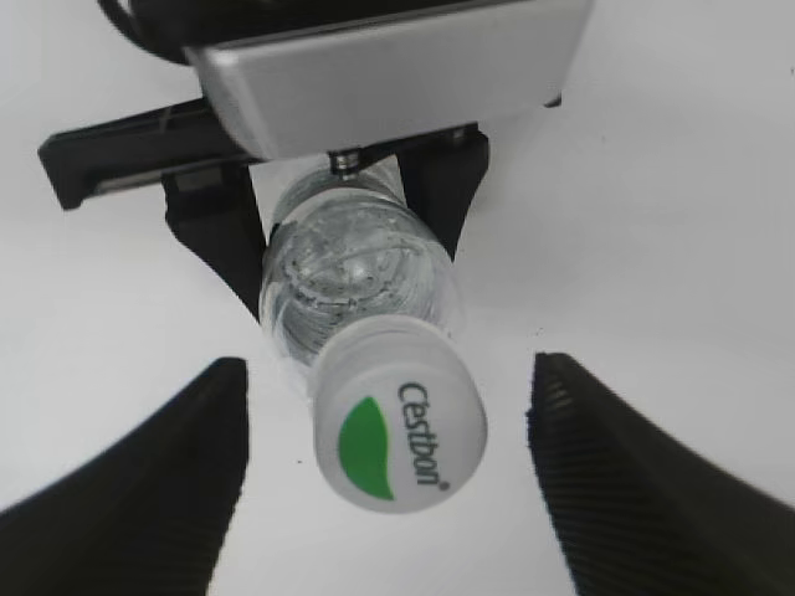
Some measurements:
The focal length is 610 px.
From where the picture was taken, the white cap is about 10.3 cm away.
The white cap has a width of 2.9 cm.
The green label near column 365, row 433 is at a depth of 10.5 cm.
